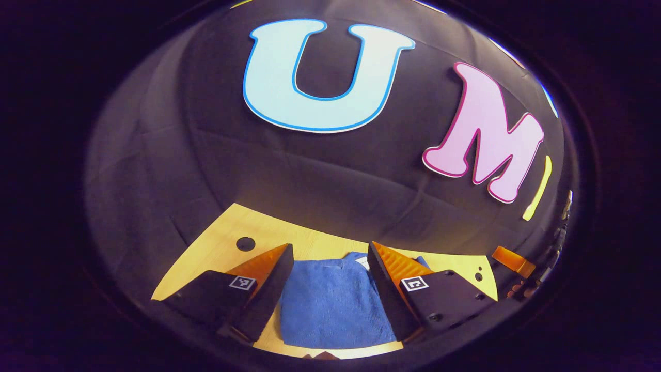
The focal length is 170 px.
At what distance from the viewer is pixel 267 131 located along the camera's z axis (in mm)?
318

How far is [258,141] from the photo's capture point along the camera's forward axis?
0.336 metres

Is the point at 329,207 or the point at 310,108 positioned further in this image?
the point at 329,207

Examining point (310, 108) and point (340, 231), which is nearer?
point (310, 108)

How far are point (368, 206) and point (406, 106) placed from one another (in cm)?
27.3

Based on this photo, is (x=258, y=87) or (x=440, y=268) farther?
(x=440, y=268)

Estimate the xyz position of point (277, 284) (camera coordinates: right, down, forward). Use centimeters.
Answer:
(-3.9, 7.7, 9.8)

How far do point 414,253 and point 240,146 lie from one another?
0.657m

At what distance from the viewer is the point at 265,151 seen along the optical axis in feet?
1.150

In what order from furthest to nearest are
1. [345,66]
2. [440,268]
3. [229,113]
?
1. [440,268]
2. [229,113]
3. [345,66]

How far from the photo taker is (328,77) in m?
0.230

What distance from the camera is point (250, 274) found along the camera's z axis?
88 mm

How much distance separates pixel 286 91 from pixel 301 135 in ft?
0.362

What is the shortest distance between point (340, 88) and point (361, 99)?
0.046m

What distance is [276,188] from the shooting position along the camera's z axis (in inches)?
16.33

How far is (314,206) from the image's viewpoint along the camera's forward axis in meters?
0.433

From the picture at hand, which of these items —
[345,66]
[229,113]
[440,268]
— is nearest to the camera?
[345,66]

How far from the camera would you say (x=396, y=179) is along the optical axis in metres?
0.341

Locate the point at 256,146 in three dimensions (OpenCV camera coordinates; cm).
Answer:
(-17.3, -11.9, 34.5)

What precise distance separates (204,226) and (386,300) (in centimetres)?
76.2

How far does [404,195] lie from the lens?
0.364 meters

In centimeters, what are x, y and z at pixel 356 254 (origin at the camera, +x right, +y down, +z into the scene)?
(7.4, 21.2, 45.6)

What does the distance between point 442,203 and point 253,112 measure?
20.16 inches
